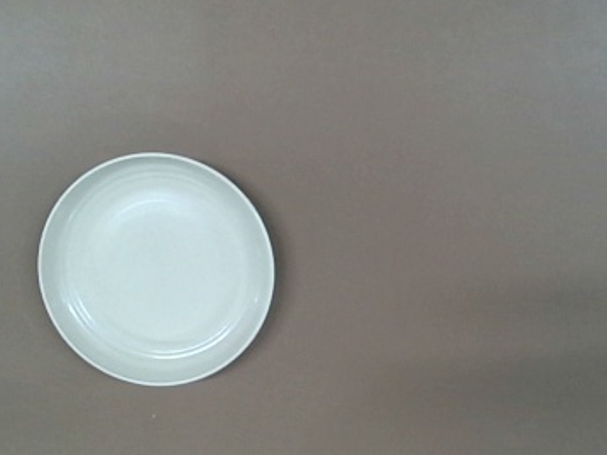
<question>The beige plate at pixel (154, 269) to pixel (202, 38), how far? Reply in plain English.</question>
<answer>approx 0.20 metres</answer>
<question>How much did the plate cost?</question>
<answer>I can't tell the plate's price from the photo.</answer>
<question>Tell me the distance from the camera to pixel (575, 29). Reply in plain English.</question>
<answer>Estimated at 0.54 metres.</answer>
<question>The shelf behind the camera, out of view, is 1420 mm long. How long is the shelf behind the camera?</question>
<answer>1420 mm</answer>
<question>Tell me how far into the scene the beige plate at pixel (154, 269) sits, measured from the camera. Reply in plain English.</question>
<answer>0.56 metres, roughly.</answer>
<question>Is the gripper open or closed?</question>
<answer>Can't tell, no gripper is visible</answer>
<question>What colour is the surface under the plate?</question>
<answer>Greyish brown</answer>
<question>Are the camera and pixel (10, 24) more than 0.4 metres apart?</question>
<answer>Yep</answer>
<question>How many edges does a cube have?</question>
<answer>12 edges</answer>
